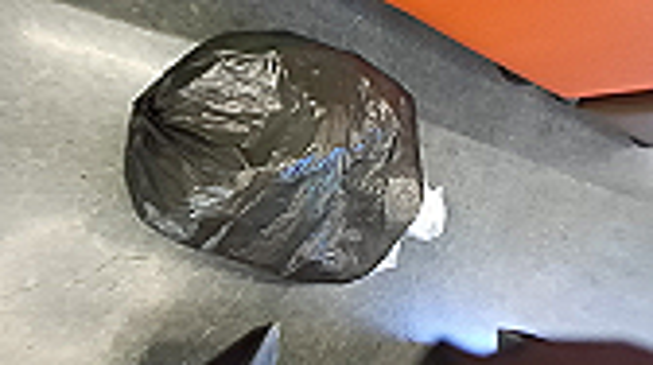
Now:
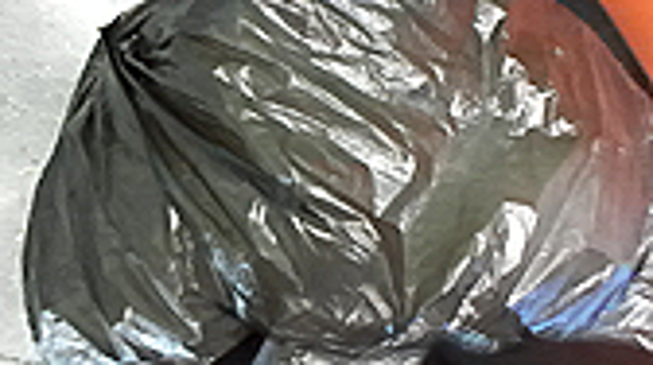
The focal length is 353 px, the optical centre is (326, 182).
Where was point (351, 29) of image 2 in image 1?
[224, 90]
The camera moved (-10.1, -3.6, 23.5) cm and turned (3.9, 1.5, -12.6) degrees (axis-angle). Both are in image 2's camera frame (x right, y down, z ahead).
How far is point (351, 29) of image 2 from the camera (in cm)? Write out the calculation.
Match in image 1: (224, 90)
Lens distortion: small
Corrected for the turn = (224, 90) rotated by (-3.9, -1.5, 12.6) degrees = (236, 94)
Parallax in x = 236 - 351 = -115 px
Pixels from centre = 236 - 326 = -90 px
Depth = (focal length * move right - pixels from centre * move ahead) / parallax = (353 * (-10.1) - (-90) * 23.5) / (-115) = (-3565.3 - (-2115)) / (-115) = -1450.3 / (-115) = 12.6 cm
